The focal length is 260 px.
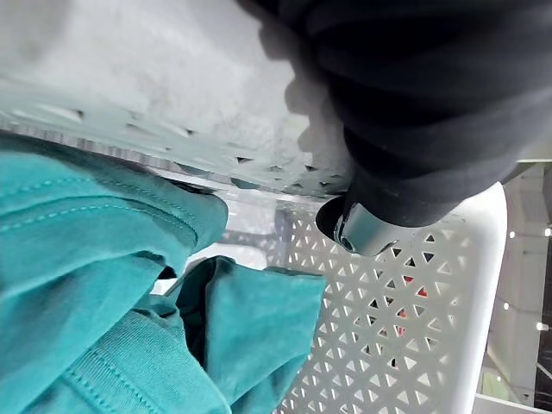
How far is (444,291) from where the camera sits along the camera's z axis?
0.13m

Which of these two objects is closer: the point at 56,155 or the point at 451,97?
the point at 451,97

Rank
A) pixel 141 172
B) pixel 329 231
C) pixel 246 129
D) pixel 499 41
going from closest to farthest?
pixel 499 41, pixel 246 129, pixel 141 172, pixel 329 231

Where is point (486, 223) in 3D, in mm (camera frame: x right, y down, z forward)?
(87, 4, 111)

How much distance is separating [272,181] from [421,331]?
0.399 feet

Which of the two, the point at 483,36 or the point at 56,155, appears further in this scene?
the point at 56,155

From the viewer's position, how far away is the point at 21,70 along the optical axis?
4.0cm

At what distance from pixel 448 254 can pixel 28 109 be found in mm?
160

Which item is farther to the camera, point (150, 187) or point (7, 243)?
point (150, 187)

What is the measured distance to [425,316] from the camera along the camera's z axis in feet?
0.46

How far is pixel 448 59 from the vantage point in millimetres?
39

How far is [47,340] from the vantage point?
6.1cm

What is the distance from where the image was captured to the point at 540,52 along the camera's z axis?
0.116 ft

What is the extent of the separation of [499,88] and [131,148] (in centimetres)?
7.6

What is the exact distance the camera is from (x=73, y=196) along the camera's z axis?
0.216 feet

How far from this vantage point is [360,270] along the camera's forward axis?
17.2cm

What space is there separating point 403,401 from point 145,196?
0.17 metres

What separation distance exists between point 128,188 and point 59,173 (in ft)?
0.05

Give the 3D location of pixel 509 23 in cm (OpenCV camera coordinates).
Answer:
(3.0, -2.5, 3.4)

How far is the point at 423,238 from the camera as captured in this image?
139 mm

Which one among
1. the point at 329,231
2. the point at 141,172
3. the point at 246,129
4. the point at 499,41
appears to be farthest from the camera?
the point at 329,231

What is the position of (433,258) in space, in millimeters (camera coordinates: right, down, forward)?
(79, 23, 136)

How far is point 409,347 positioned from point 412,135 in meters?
0.14
